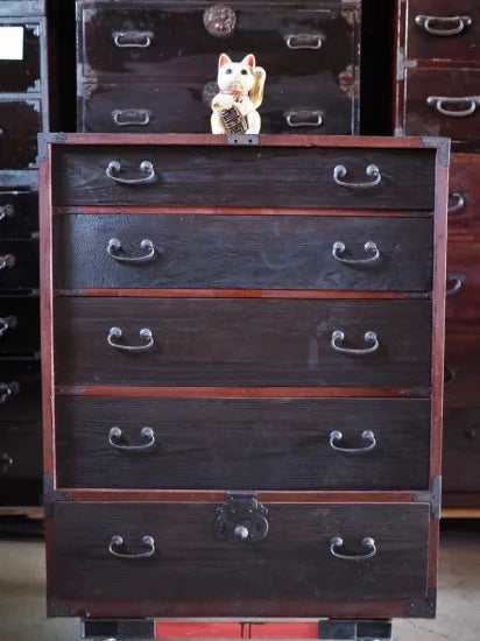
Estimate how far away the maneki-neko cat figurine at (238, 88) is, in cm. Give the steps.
Edges: (249, 53), (241, 134)
True size: about 15.9 cm
Size in the image = sqrt((249 - 241)^2 + (134 - 53)^2) = 81 px
Focal length: about 740 px
Depth = focal length * true size / size in the image = 740 * 15.9 / 81 = 145.3 cm
